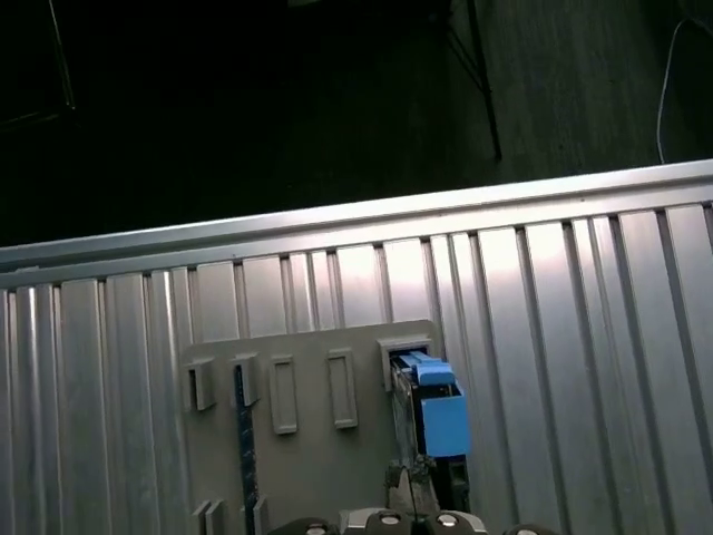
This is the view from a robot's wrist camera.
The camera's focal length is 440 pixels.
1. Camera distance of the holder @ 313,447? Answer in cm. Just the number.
34.7
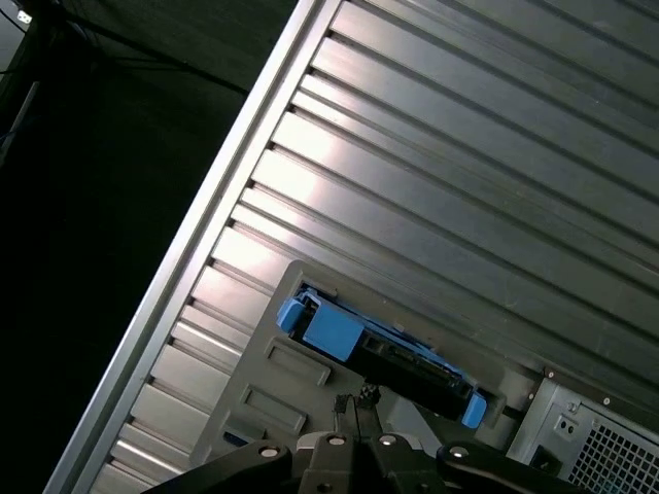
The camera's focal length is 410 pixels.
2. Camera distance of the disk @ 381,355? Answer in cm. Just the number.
21.5
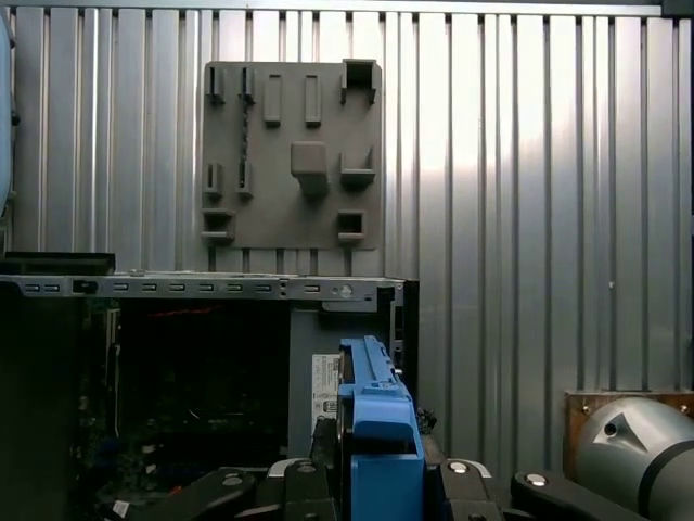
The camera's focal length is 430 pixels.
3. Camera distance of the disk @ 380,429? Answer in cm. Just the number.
12.2
